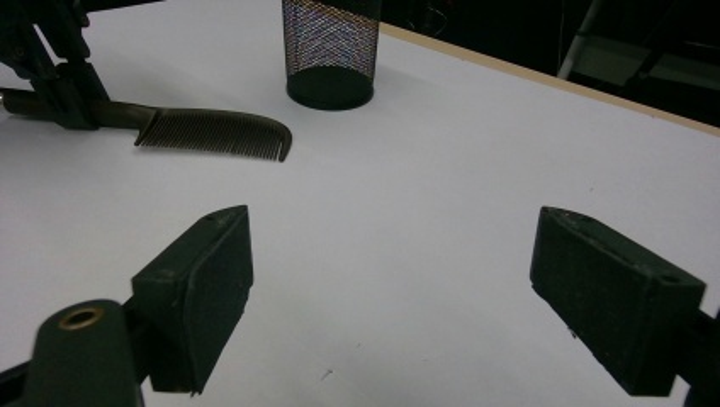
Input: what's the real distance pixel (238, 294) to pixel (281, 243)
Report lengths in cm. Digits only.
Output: 12.4
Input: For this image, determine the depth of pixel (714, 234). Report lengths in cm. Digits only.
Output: 24.0
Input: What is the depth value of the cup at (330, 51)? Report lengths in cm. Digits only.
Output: 29.1
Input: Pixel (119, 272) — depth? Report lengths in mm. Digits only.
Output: 187
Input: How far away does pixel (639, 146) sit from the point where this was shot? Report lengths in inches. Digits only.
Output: 12.3
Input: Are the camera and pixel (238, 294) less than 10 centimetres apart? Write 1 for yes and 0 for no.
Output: 1
